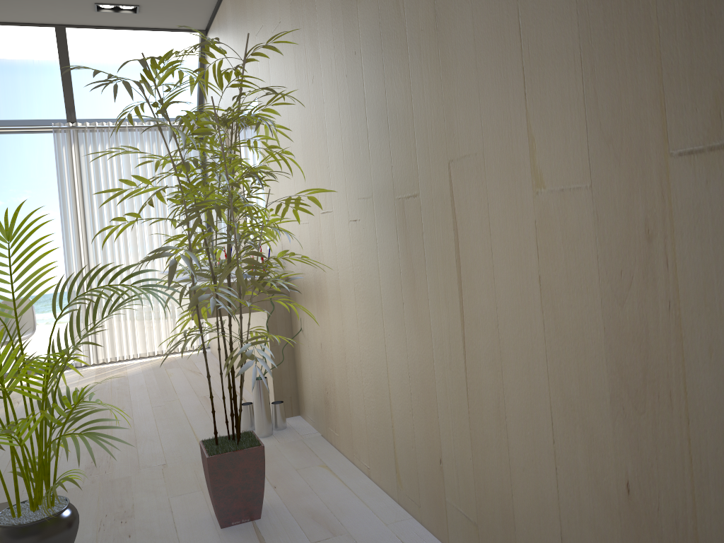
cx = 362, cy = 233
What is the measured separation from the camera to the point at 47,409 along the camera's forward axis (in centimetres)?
189

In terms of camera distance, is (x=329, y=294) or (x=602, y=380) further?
(x=329, y=294)

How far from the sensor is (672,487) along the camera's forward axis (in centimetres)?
111

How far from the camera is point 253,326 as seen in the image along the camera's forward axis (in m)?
3.76

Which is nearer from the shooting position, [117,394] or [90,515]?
[90,515]

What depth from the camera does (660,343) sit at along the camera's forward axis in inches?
43.7

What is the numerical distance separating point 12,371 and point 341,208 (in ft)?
4.25

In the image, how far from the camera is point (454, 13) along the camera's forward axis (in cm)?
165

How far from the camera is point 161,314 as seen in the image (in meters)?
5.61

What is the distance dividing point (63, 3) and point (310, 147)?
2.70m

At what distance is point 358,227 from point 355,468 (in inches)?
40.6

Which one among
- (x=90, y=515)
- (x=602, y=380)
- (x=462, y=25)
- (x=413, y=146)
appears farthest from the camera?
(x=90, y=515)

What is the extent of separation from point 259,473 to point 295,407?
4.07ft

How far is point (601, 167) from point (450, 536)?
4.21 feet

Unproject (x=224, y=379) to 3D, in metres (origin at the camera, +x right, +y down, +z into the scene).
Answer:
(-0.99, 1.05, 4.51)

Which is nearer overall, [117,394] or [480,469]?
[480,469]

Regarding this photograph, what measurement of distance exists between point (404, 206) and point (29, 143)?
584 inches

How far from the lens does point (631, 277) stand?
1.16 meters

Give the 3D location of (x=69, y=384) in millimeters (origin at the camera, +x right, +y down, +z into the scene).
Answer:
(-2221, 1147, 4754)

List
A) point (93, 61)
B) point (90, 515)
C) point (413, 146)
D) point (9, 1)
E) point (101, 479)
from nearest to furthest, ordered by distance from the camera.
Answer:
point (413, 146)
point (90, 515)
point (101, 479)
point (9, 1)
point (93, 61)

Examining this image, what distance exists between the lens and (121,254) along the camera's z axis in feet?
17.8

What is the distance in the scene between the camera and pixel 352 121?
7.81 ft

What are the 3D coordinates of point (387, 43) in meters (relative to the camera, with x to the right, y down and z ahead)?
(0.08, -0.62, 2.04)
